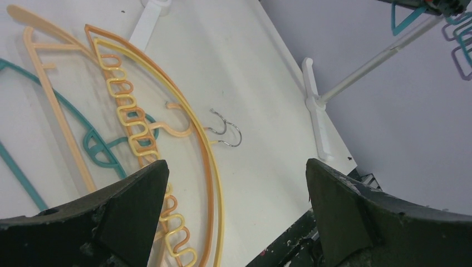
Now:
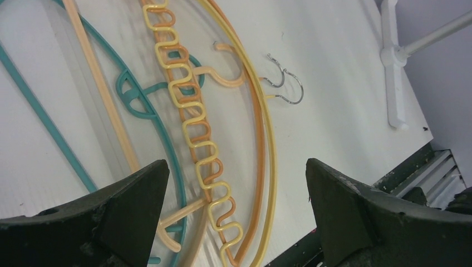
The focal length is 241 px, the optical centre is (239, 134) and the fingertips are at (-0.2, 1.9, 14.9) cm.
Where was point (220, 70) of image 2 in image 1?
[172, 124]
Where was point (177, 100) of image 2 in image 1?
[136, 150]
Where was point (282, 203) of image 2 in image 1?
[230, 231]
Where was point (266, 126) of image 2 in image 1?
[212, 166]
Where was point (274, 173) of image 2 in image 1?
[221, 206]
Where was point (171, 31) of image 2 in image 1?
[130, 97]
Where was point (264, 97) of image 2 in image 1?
[208, 141]
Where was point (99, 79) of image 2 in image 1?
[69, 137]
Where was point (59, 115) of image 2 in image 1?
[32, 170]
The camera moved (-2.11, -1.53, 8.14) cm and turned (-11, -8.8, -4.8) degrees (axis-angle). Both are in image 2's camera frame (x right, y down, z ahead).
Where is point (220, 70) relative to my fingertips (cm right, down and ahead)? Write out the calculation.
Same point in image 1: (172, 124)
Lens distortion: small
With the camera's turn undone = (172, 124) rotated by (11, 8.8, 4.8) degrees = (212, 74)
Disparity in x = 212 − 220 = -8 px, too small to triangulate
Depth ≈ 33.9 cm
Right of the camera = (x − centre x) × depth ÷ focal length = (220 − 239) × 33.9 ÷ 241 = -2.7 cm
Down from the camera = (y − centre y) × depth ÷ focal length = (70 − 134) × 33.9 ÷ 241 = -9.0 cm
From the fingertips = (right, down, depth) − fingertips = (-2.7, -9.0, 33.9) − (-0.2, 1.9, 14.9) = (-2.5, -10.9, 19.0) cm
Between the fingers? no
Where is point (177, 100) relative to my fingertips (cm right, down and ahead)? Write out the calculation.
Same point in image 1: (136, 150)
Lens distortion: small
With the camera's turn undone = (136, 150) rotated by (11, 8.8, 4.8) degrees = (178, 97)
Disparity in y = 97 − 100 = -3 px, too small to triangulate
Depth ≈ 28.2 cm
Right of the camera = (x − centre x) × depth ÷ focal length = (177 − 239) × 28.2 ÷ 241 = -7.3 cm
Down from the camera = (y − centre y) × depth ÷ focal length = (100 − 134) × 28.2 ÷ 241 = -4.0 cm
From the fingertips = (right, down, depth) − fingertips = (-7.3, -4.0, 28.2) − (-0.2, 1.9, 14.9) = (-7.1, -5.9, 13.3) cm
Between the fingers? no
